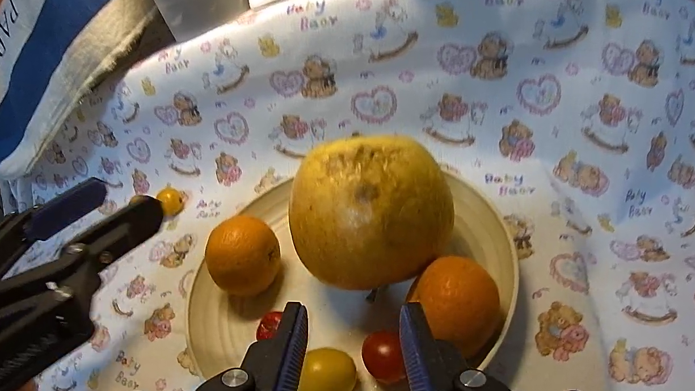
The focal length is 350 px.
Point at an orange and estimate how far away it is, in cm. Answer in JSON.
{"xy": [242, 255], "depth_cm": 19.2}
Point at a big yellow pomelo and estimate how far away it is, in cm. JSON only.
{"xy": [371, 211], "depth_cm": 14.4}
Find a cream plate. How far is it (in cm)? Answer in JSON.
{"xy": [505, 237], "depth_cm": 17.9}
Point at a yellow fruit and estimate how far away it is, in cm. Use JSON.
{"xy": [327, 376], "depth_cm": 14.5}
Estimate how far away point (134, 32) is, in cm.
24.2
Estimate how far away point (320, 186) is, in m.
0.153
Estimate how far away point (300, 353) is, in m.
0.100
